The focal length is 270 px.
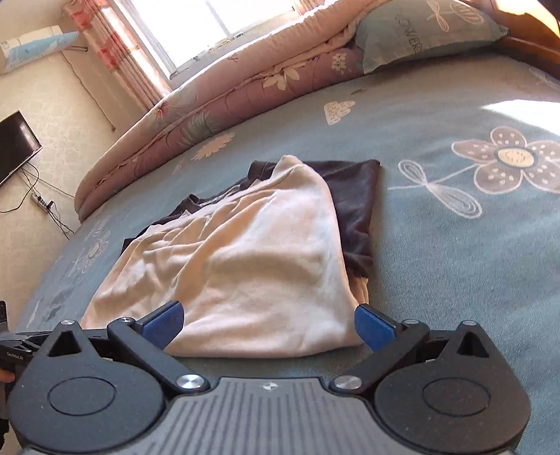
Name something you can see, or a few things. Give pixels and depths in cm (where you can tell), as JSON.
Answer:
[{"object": "dark brown folded shirt", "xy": [354, 197], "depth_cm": 27.9}, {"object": "wall TV", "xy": [9, 147]}, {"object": "cream folded garment", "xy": [251, 268], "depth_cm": 26.4}, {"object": "window", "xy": [214, 22]}]

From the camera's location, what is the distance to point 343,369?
0.531 ft

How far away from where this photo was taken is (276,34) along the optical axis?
26.32 inches

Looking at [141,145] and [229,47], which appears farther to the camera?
[229,47]

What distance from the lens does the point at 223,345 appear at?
221 millimetres

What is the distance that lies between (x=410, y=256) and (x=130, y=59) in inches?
108.18

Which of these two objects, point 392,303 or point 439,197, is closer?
point 392,303

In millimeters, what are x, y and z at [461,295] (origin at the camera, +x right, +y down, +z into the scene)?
(133, 47, 157)

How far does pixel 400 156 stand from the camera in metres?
0.310

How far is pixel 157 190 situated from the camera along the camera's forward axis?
0.728m

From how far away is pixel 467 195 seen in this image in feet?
0.709

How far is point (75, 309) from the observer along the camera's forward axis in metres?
0.453

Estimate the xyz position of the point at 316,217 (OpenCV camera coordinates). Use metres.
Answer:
(0.037, -0.010, 0.266)

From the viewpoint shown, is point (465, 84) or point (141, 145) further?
point (141, 145)

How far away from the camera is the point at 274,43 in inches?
26.68

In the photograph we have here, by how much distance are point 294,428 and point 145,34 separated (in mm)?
3008

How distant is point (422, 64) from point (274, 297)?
0.679 meters

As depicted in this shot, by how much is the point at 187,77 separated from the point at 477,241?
270.6 cm
